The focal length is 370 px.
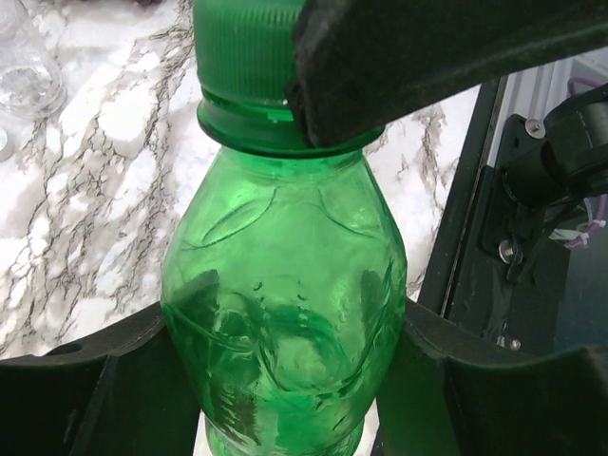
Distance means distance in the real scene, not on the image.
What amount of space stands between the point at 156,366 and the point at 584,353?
0.082 metres

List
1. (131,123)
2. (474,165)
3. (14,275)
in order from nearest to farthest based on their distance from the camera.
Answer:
(14,275) < (131,123) < (474,165)

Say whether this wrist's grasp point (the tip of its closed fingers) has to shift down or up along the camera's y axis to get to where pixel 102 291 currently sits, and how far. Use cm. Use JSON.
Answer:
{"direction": "down", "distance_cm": 2.9}

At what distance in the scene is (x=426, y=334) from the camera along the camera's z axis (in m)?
0.083

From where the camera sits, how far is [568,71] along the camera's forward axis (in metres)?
0.533

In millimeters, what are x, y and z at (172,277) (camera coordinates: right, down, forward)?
(-30, 10, 83)

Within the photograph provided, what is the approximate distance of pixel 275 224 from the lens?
70mm

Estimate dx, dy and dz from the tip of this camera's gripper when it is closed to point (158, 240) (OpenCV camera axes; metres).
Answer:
(-0.124, -0.012, 0.176)

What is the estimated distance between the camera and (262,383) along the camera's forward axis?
0.253ft

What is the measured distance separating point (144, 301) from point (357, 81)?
12.08 inches

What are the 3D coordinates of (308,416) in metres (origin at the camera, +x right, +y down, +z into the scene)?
(0.000, 0.041, 0.082)

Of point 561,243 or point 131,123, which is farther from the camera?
point 561,243

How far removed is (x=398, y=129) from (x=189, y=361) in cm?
39.4

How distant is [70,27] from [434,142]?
0.403 meters

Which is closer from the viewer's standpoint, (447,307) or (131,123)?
(131,123)

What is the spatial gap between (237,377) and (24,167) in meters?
0.341

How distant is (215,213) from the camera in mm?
75

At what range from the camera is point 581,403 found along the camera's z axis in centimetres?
3.7

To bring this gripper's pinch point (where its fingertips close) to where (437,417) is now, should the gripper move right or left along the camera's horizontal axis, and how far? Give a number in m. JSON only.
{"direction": "right", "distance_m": 0.030}

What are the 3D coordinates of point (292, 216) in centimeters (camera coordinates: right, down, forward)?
(-0.3, -0.3, 7.0)

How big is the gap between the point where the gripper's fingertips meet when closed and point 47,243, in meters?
0.258

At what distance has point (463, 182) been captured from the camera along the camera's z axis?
0.431m

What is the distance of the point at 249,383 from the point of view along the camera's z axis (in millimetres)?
78

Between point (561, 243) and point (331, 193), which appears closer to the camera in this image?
point (331, 193)

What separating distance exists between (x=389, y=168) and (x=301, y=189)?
35.5 centimetres

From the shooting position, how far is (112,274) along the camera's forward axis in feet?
1.013

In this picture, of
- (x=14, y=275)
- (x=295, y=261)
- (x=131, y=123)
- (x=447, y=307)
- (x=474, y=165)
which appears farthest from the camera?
(x=474, y=165)
